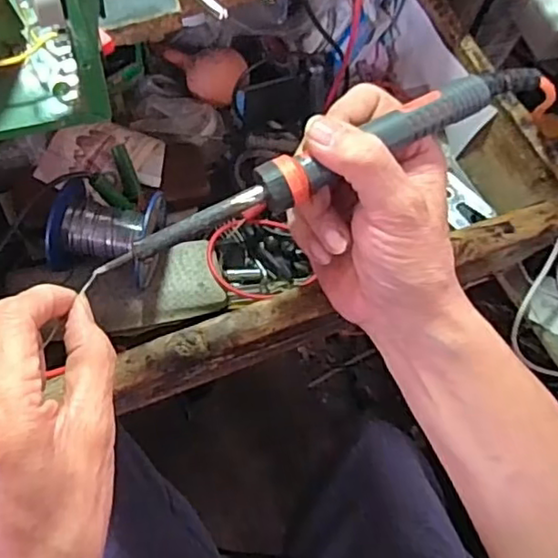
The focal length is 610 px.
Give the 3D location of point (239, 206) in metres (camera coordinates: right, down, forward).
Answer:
(-0.021, -0.037, 0.306)

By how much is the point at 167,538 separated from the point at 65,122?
40.4 centimetres

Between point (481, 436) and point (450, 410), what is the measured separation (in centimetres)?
1.8

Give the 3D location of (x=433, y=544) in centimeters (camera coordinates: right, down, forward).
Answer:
(11.5, 20.8, 58.8)

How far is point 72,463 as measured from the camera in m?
0.243

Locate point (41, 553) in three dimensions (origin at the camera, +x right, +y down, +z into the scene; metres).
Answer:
(-0.089, 0.099, 0.232)

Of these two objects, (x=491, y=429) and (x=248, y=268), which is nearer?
(x=491, y=429)

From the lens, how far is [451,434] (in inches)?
14.40

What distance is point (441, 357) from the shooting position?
1.135 feet

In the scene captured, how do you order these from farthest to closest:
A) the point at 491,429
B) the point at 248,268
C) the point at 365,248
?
1. the point at 248,268
2. the point at 491,429
3. the point at 365,248

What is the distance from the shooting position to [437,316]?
0.336 metres

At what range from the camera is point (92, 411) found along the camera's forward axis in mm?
256

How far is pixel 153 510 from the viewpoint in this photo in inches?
22.64

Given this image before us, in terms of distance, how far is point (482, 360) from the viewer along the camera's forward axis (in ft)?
1.136

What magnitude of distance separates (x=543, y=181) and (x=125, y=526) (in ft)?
1.358

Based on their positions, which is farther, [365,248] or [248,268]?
[248,268]

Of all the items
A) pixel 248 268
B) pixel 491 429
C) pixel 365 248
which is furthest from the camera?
pixel 248 268

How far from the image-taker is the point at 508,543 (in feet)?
1.224

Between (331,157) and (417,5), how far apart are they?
0.242m

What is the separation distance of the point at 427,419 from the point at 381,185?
5.47 inches

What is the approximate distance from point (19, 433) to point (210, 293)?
0.224 m

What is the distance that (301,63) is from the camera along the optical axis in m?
0.531
